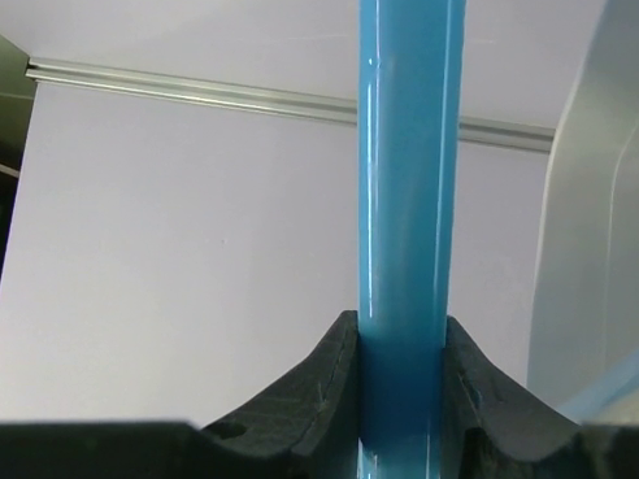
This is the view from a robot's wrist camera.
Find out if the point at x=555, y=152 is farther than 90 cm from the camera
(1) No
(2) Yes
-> (1) No
